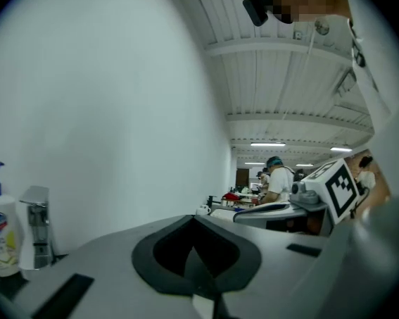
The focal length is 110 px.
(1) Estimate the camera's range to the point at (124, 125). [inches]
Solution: Roughly 11.3 in
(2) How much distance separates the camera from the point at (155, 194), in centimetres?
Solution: Roughly 43.1 cm
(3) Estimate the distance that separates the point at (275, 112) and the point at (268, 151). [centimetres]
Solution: Roughly 204.2 cm
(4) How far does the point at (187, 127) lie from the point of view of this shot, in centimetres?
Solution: Roughly 70.1 cm
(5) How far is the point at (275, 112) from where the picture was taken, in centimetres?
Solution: Roughly 228.3 cm
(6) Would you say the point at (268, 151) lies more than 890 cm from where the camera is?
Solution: No
